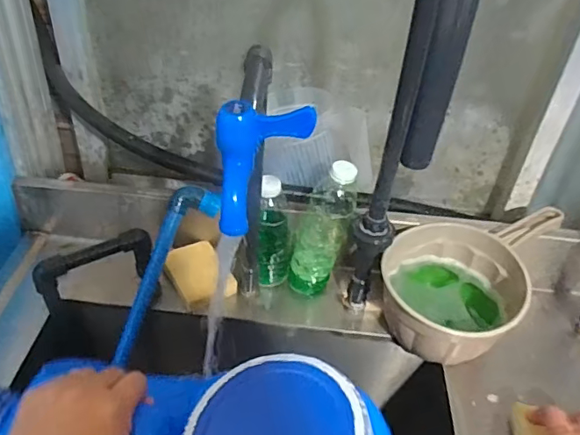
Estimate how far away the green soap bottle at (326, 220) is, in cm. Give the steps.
Edge pixels: (345, 160), (302, 294)
True span ≈ 18.9 cm
Span in the image = sqrt((345 - 302)^2 + (294 - 160)^2) = 141 px
Focal length ≈ 510 px
Depth = focal length * true span / span in the image = 510 * 18.9 / 141 = 68.4 cm
